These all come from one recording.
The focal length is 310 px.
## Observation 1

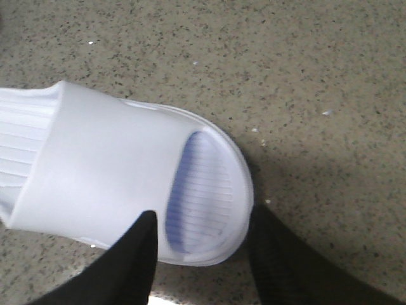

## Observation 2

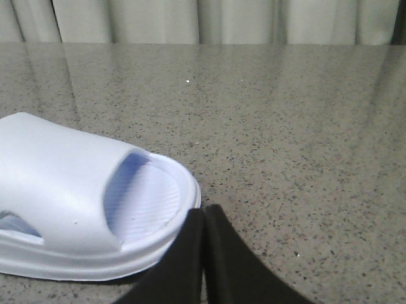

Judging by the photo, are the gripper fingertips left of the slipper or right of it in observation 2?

right

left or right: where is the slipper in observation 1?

left

